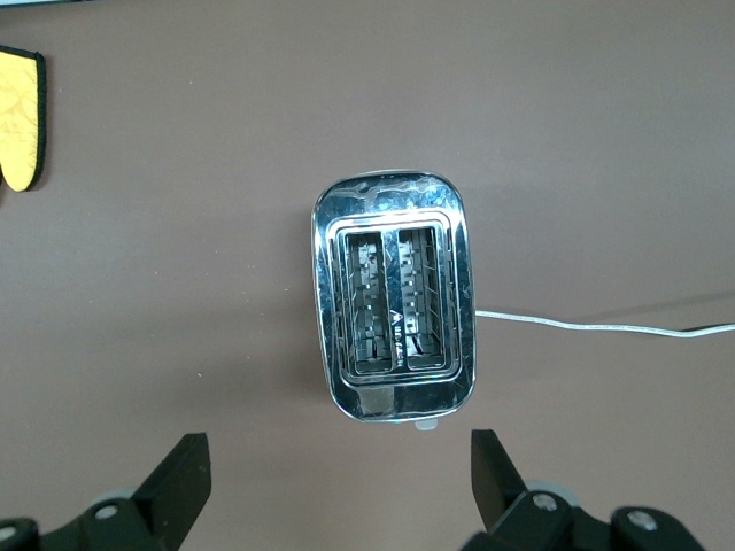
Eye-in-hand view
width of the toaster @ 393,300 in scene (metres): 0.154
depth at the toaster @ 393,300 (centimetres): 43.4
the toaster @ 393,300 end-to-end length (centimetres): 24.8
